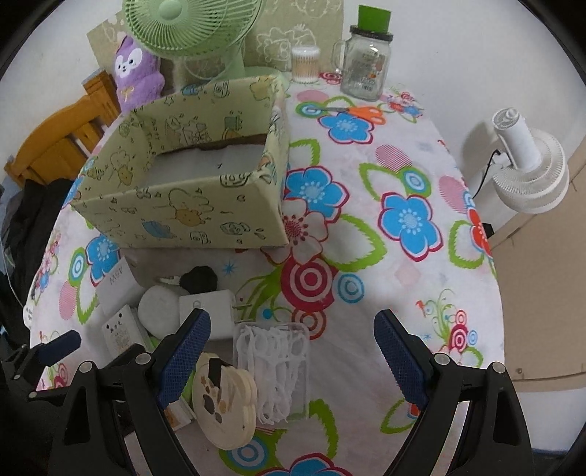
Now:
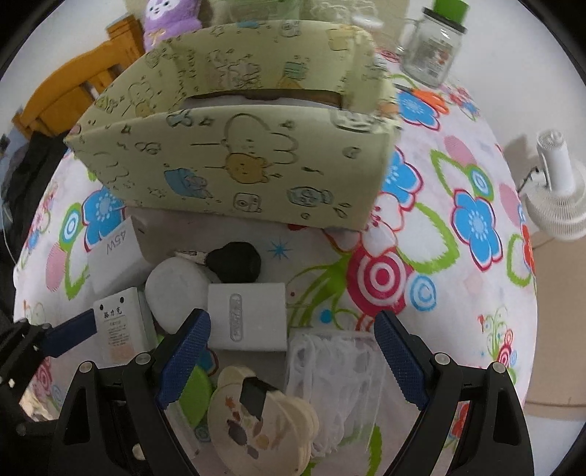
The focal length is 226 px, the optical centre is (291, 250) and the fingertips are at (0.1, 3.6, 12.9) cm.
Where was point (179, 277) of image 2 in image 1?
[161, 295]
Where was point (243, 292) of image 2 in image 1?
[201, 299]
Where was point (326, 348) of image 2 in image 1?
[261, 335]
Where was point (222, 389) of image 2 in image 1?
[198, 371]
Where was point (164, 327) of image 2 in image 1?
[155, 334]
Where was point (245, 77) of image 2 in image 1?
[196, 134]
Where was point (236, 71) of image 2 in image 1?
[189, 131]
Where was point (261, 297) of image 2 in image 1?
[213, 301]
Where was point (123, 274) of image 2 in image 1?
[123, 298]
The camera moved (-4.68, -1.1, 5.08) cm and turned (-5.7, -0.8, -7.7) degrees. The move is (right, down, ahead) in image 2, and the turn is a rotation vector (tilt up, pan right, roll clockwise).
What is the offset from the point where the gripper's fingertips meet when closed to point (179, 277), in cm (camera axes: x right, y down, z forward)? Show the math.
Same point in image 1: (161, 295)
Lens distortion: too large to triangulate
Estimated depth ≈ 13.0 cm
Right of the camera ≈ -7.1 cm
Down from the camera ≈ 1.7 cm
Offset = (right, down, depth) - fingertips = (-7.1, 1.7, 13.0) - (0.1, 3.6, 12.9) = (-7.2, -1.9, 0.1) cm
Between the fingers? no
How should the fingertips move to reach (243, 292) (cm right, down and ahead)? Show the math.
Same point in image 1: (201, 299)
Lens distortion: too large to triangulate
Estimated depth ≈ 12.2 cm
Right of the camera = (x - centre x) * depth / focal length = (243 - 291) * 12.2 / 226 = -2.6 cm
Down from the camera = (y - centre y) * depth / focal length = (292 - 250) * 12.2 / 226 = 2.3 cm
Offset = (right, down, depth) - fingertips = (-2.6, 2.3, 12.2) - (0.1, 3.6, 12.9) = (-2.7, -1.3, -0.7) cm
Between the fingers? maybe
